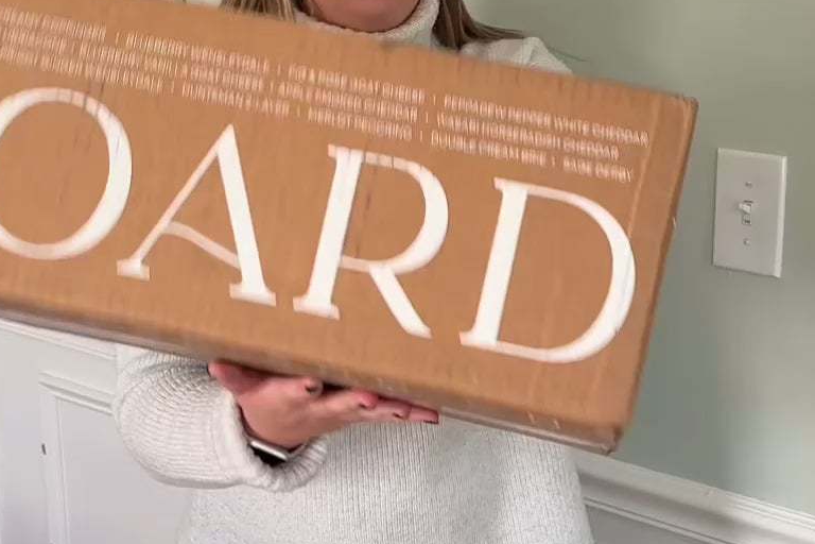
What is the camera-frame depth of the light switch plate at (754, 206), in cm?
137.2
